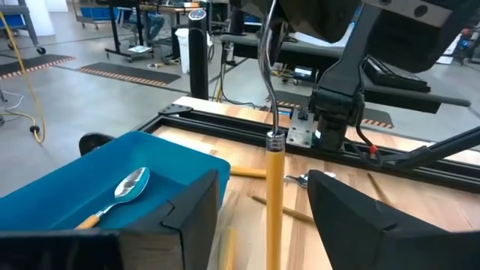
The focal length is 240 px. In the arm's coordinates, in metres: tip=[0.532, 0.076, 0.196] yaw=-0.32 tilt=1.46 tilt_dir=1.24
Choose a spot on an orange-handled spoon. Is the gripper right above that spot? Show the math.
Orange-handled spoon: pixel (128, 187)
Spot straight below the gripper: below the image
Gap right in the image ≈ -0.159 m
Gap up in the image ≈ 0.188 m
Image right, in the arm's axes = (cos(yaw), sin(yaw)) = (cos(-0.32), sin(-0.32)) = (0.949, -0.315)
Image up, in the arm's axes = (-sin(yaw), cos(yaw)) = (0.315, 0.949)
Move = gap right × image right + gap up × image up = -0.159 × (0.949, -0.315) + 0.188 × (0.315, 0.949) = (-0.092, 0.228) m
New position = tip + move = (0.532, 0.076) + (-0.092, 0.228) = (0.440, 0.304) m
Distance to move = √((-0.092)² + 0.228²) = 0.246 m
Lined up (within 0.02 m)? 0.246 ≥ 0.02, so no
